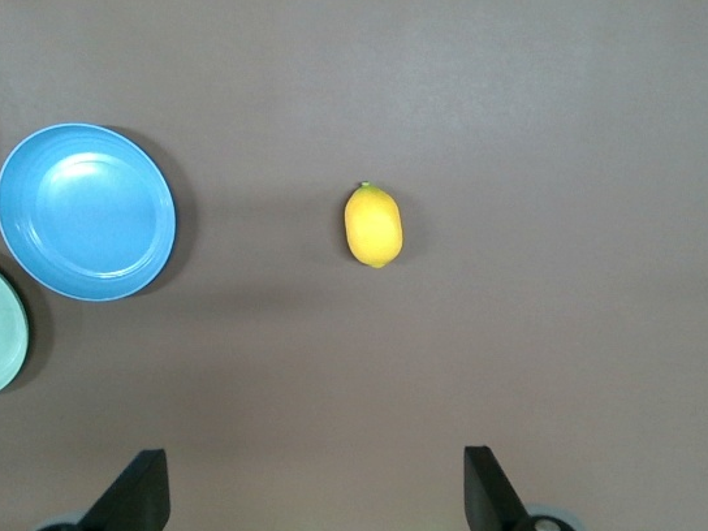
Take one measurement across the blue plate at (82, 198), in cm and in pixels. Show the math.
Physical size ~ 20.3 cm
Opposite edges: (85, 124), (85, 299)
Size in pixels = 299 - 124 = 175 px
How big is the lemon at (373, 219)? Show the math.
Physical size ~ 8.9 cm
Opposite edges: (373, 185), (373, 267)
Size in pixels = 267 - 185 = 82 px
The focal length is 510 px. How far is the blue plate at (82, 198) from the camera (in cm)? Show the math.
Depth = focal length * physical size / size in pixels = 510 * 20.3 / 175 = 59.2 cm
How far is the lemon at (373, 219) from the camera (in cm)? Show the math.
Depth = focal length * physical size / size in pixels = 510 * 8.9 / 82 = 55.4 cm
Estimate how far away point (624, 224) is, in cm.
58.5
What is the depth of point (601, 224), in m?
0.59
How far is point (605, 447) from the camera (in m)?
0.66
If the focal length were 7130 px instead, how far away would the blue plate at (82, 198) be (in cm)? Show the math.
Depth = focal length * physical size / size in pixels = 7130 * 20.3 / 175 = 827.1 cm
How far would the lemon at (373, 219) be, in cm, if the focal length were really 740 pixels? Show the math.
Depth = focal length * physical size / size in pixels = 740 * 8.9 / 82 = 80.3 cm
